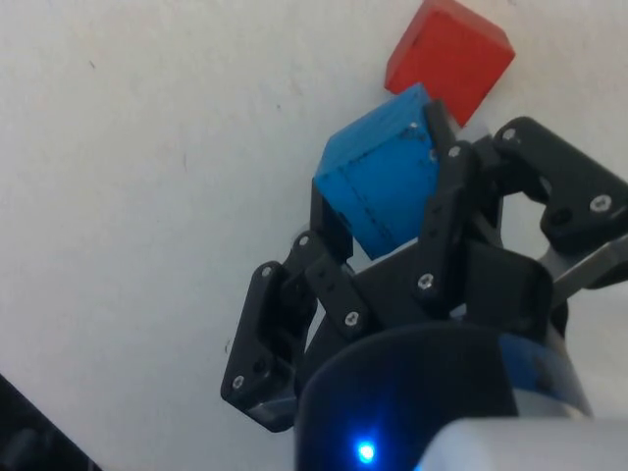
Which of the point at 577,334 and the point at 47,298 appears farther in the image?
the point at 47,298

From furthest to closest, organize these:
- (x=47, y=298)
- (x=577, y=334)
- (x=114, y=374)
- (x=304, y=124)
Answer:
(x=114, y=374) > (x=47, y=298) > (x=577, y=334) > (x=304, y=124)

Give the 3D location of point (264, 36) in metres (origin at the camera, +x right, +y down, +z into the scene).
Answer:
(-0.032, -0.128, 0.368)

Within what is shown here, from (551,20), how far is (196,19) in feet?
0.683

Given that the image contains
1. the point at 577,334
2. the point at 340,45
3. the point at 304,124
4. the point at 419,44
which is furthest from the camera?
the point at 577,334

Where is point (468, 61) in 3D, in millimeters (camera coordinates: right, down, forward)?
(80, -96, 313)

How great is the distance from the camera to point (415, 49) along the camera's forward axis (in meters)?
0.314

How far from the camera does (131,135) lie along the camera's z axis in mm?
417

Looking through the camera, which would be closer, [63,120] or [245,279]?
[63,120]

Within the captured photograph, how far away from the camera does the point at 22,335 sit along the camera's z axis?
0.540 m

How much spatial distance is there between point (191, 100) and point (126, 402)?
0.315 metres

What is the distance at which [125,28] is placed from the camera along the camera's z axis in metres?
0.378

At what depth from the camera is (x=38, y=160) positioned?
17.26 inches

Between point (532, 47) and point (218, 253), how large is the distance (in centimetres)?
26.0

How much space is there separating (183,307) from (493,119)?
11.17 inches

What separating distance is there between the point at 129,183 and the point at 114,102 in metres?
0.060

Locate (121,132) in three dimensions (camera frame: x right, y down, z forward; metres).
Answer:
(-0.135, -0.079, 0.417)

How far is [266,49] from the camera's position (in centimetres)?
37.1

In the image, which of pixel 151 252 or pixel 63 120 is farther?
pixel 151 252

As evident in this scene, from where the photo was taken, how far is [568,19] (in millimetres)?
339

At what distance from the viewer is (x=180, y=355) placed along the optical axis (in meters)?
0.527

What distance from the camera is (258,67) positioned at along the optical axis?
378 millimetres

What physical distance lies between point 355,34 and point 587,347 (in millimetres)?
292
